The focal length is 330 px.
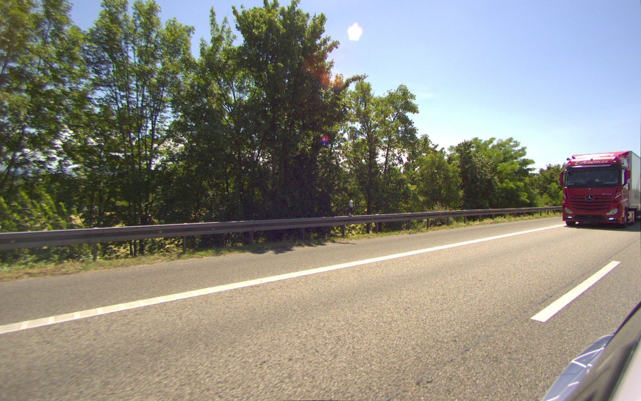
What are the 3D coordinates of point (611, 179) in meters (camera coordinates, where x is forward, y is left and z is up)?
(16.68, -14.88, 0.82)

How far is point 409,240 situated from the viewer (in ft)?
37.2

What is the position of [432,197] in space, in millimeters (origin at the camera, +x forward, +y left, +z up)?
(24362, -8571, -52)

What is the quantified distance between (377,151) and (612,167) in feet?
41.9

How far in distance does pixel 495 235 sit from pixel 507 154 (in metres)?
27.5

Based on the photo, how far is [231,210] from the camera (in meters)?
12.6

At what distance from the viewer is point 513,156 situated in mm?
36348

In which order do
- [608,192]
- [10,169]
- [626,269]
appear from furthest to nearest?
[608,192], [10,169], [626,269]

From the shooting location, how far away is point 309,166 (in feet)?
51.0

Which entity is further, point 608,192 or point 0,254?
point 608,192

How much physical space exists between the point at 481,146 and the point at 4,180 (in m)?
40.8

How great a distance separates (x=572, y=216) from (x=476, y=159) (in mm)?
15470

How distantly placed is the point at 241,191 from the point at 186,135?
10.4 ft

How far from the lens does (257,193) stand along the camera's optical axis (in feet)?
49.1

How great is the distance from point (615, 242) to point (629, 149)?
413 inches

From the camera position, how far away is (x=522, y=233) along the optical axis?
1354 centimetres

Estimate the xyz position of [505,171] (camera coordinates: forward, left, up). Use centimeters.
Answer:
(3421, -1957, 251)

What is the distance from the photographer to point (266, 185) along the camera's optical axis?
1534 centimetres

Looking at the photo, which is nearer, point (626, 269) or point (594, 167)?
point (626, 269)

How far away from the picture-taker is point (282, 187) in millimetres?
14315

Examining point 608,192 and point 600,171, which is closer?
point 608,192

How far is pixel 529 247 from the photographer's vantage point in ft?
32.0

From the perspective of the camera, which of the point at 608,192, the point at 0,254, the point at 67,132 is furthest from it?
the point at 608,192
